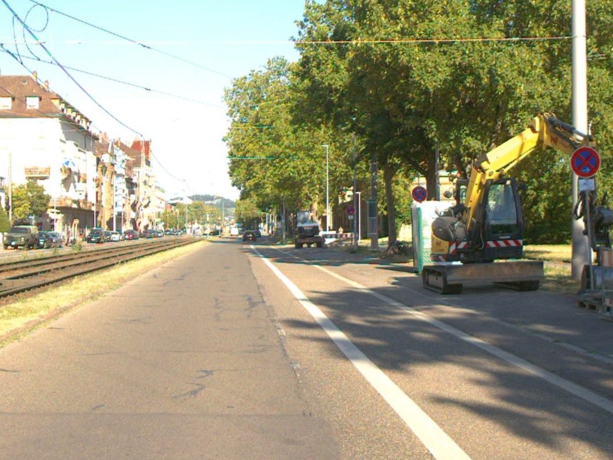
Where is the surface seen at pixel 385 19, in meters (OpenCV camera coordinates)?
(2.55, -6.45, 30.92)

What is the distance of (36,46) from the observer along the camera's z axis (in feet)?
74.8

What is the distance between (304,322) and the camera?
1621 cm

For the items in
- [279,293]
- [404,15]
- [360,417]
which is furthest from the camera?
[404,15]

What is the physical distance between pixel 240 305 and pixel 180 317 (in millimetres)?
2780

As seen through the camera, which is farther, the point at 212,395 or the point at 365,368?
the point at 365,368

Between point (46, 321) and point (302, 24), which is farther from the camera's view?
point (302, 24)

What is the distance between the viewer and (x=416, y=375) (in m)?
10.6

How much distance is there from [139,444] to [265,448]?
0.93m

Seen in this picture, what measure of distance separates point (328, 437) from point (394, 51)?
24.1 meters

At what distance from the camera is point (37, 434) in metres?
7.11

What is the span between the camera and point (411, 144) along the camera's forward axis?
137ft

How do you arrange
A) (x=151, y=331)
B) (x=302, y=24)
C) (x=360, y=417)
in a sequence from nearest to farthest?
(x=360, y=417), (x=151, y=331), (x=302, y=24)

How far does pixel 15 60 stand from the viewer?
2409cm

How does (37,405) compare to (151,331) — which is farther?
(151,331)

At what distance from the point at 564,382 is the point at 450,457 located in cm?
425

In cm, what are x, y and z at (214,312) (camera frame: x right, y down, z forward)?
(-173, 146, 1790)

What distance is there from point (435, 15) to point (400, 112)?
6.02 metres

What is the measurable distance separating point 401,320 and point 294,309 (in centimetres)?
230

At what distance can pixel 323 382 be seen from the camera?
9861 mm

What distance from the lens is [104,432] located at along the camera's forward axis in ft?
23.7

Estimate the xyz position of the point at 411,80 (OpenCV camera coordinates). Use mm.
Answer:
(3312, -4521, 30598)

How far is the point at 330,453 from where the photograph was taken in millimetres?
6712
